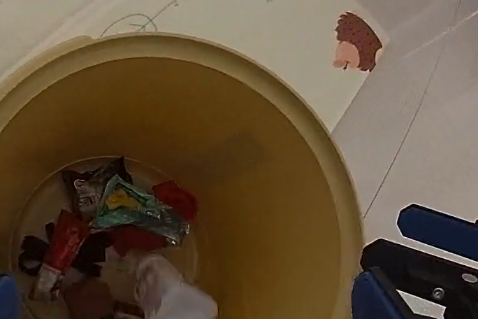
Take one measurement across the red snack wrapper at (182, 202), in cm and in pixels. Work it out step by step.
True size ≈ 5.8 cm
Edges: (157, 184), (197, 213)
Apparent size = √((197 − 157)² + (213 − 184)²) = 49 px
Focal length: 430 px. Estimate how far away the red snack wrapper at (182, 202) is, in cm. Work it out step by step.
Depth = focal length × true size ÷ apparent size = 430 × 5.8 ÷ 49 = 50.9 cm
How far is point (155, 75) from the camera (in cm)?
31.9
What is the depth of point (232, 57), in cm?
30.2
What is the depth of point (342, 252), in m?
0.305
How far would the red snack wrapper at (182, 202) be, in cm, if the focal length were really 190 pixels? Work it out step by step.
Depth = focal length × true size ÷ apparent size = 190 × 5.8 ÷ 49 = 22.5 cm
